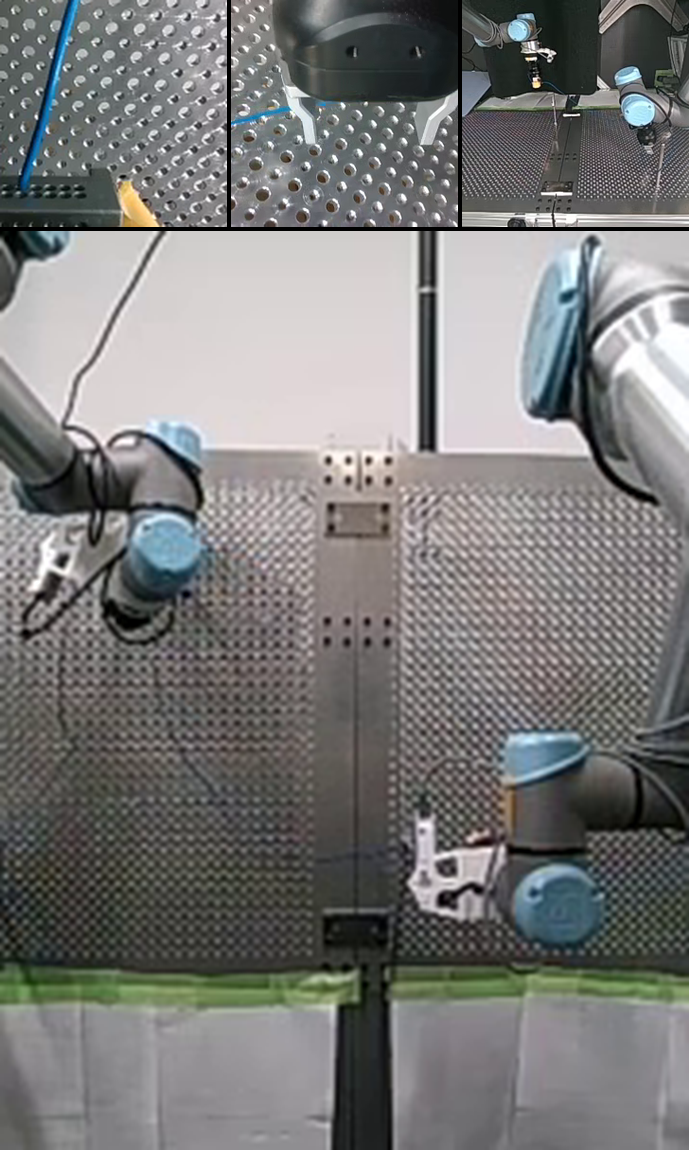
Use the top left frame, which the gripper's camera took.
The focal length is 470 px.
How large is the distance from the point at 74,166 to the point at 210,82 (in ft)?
0.395

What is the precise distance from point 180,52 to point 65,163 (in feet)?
0.402

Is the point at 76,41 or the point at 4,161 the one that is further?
the point at 4,161

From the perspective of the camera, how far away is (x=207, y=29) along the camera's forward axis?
356 millimetres

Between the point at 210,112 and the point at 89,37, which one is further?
the point at 210,112

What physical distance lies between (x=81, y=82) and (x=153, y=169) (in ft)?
0.302

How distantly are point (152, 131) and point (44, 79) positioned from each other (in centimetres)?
9.3

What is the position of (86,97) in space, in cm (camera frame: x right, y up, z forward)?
(-2.1, 1.3, 36.5)

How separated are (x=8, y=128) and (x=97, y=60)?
8.7 cm

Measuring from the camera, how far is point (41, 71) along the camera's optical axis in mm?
356

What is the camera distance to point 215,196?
1.313 feet

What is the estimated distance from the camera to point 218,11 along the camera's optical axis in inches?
13.89

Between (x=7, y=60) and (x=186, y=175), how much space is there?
169mm

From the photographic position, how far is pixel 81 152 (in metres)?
0.380

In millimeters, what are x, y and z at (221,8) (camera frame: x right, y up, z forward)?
(73, 72, 352)

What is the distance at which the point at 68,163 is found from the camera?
0.381 meters

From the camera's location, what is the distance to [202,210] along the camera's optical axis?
40.3cm

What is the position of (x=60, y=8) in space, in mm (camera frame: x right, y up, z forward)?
(-38, 75, 342)

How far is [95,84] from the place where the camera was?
36.2 centimetres

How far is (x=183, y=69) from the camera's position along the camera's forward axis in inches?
14.33
